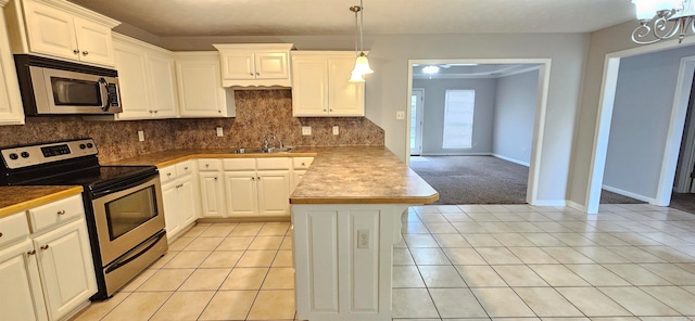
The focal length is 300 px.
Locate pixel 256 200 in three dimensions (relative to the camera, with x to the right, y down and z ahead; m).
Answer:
(-1.07, 0.47, 3.50)

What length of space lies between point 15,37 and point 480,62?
432cm

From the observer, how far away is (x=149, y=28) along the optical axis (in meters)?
3.37

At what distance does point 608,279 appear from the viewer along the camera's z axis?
234cm

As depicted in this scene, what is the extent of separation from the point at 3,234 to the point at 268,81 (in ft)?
8.13

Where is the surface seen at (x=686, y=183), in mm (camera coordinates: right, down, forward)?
(5342, 368, 4688)

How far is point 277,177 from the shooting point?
3461 millimetres

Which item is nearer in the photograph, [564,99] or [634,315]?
[634,315]

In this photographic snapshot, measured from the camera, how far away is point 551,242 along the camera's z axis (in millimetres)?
3018

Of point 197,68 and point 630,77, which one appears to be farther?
point 630,77

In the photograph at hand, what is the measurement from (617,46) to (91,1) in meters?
5.37

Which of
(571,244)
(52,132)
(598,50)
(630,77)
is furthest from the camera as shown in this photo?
(630,77)

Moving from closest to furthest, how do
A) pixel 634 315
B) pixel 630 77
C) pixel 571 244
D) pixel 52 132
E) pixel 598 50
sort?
1. pixel 634 315
2. pixel 52 132
3. pixel 571 244
4. pixel 598 50
5. pixel 630 77

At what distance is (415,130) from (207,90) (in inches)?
255

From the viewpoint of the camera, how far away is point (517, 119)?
24.8 ft

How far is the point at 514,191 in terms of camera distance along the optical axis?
4891mm

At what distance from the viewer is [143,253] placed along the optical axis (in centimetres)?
243

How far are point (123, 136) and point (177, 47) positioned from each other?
4.41ft

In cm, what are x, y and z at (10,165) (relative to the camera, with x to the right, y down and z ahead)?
(-221, 3, 195)

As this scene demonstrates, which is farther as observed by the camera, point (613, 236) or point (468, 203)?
point (468, 203)

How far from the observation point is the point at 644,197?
4352mm

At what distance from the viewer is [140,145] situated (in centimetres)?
334

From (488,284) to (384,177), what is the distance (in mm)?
1178
